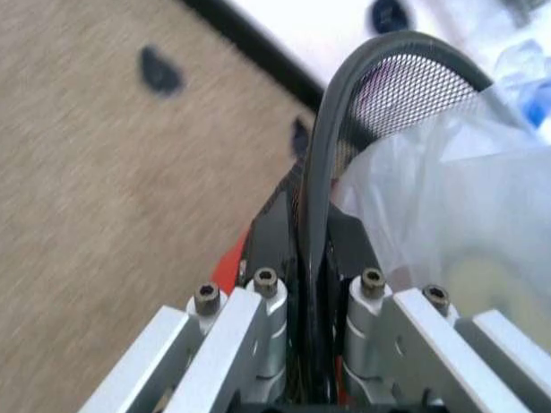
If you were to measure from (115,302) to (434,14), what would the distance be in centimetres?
45.4

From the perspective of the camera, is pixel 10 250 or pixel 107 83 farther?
pixel 107 83

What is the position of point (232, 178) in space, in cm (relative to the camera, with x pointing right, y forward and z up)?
(-6.1, 41.7, 3.0)

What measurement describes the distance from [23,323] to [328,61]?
0.443m

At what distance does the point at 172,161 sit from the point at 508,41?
0.430 m

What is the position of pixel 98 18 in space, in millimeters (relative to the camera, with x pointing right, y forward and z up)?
(-222, 363, 177)

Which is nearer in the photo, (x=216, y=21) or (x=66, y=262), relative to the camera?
(x=66, y=262)

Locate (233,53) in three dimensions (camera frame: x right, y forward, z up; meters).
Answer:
(-0.067, 0.463, 0.183)

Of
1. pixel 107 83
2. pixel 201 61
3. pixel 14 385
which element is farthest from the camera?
pixel 201 61

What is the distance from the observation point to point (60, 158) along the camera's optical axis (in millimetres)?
309

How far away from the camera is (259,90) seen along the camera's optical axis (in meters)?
0.475

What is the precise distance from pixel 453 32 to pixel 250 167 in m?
0.299

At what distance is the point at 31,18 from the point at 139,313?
0.902ft

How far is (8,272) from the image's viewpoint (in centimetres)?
26.8

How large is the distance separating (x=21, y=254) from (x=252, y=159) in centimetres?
28.1

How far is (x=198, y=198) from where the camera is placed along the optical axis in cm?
38.3

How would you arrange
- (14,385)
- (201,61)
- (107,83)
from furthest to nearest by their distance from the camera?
1. (201,61)
2. (107,83)
3. (14,385)

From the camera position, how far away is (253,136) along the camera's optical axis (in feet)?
1.478

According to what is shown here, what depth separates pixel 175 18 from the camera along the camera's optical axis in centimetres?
42.1

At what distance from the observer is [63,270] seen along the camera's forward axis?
28.9 cm

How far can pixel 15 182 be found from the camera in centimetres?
28.5

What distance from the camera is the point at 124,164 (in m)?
0.343

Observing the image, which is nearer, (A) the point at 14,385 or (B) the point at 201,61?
(A) the point at 14,385
